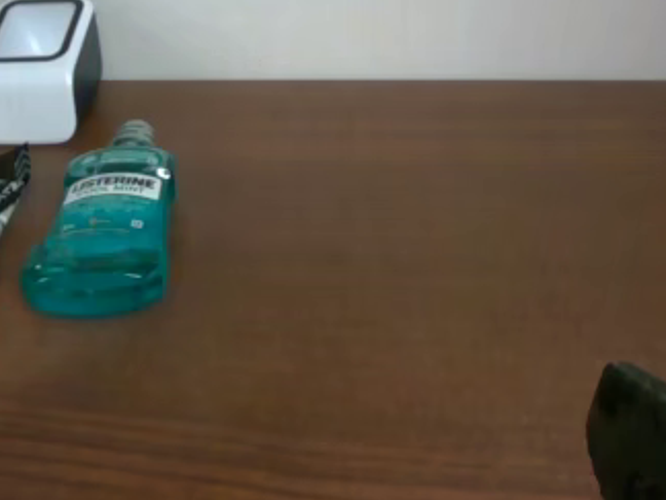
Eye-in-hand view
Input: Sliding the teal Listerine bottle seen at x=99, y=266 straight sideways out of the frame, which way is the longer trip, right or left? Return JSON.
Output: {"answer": "right"}
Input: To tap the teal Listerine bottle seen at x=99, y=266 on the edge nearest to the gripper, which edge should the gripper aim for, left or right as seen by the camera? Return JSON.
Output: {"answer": "right"}
